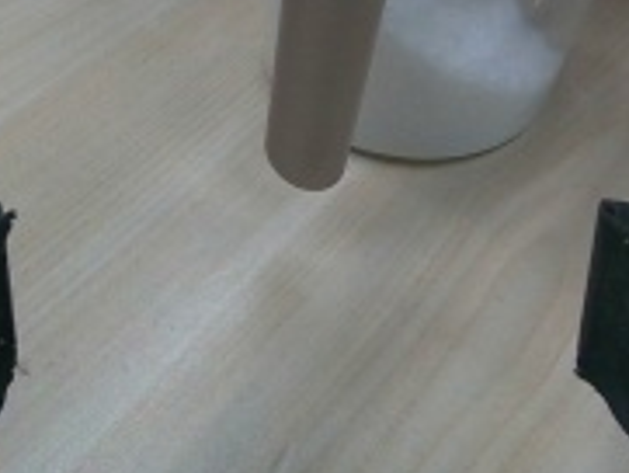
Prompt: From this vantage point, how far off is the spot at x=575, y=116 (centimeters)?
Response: 21.4cm

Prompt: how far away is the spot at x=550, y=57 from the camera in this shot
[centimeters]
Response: 18.8cm

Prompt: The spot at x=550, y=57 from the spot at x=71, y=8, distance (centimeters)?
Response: 13.8cm

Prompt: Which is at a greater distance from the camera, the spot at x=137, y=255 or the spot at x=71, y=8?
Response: the spot at x=71, y=8

